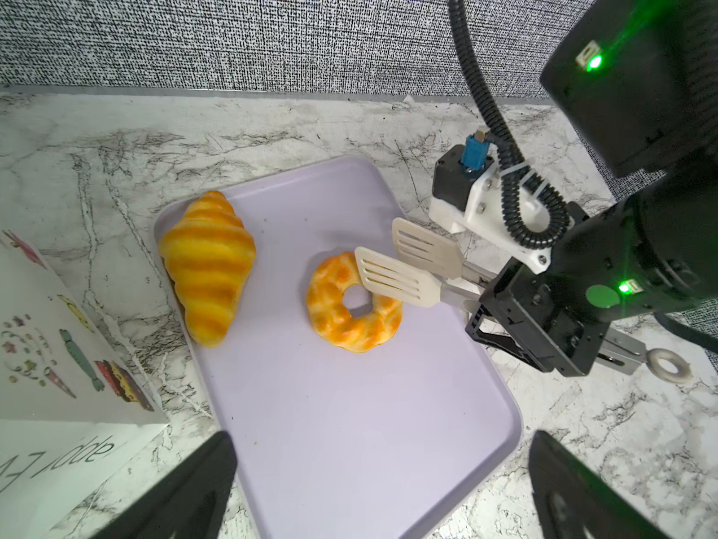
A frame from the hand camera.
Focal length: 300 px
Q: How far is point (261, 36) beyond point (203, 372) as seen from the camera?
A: Roughly 0.127 m.
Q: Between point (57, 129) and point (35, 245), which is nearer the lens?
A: Point (35, 245) is closest.
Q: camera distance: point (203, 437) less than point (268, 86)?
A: yes
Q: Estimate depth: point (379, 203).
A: Around 0.395 m.
